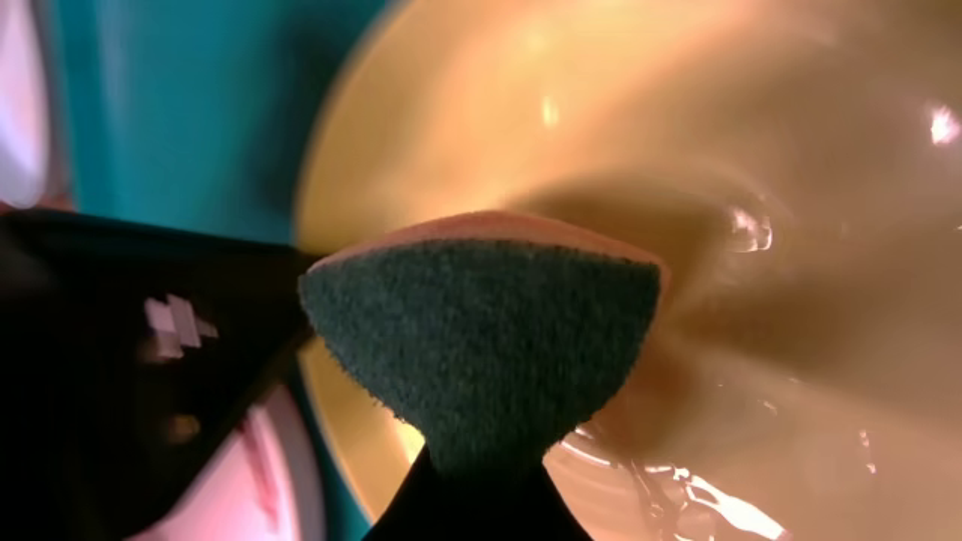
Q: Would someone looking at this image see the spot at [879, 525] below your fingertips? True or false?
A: True.
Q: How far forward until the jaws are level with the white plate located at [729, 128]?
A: 27 millimetres.
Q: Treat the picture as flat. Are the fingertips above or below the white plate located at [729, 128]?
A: Below.
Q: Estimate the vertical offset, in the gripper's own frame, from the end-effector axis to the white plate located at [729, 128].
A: Up: 56 millimetres.
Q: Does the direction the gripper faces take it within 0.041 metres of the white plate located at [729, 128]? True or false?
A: False.
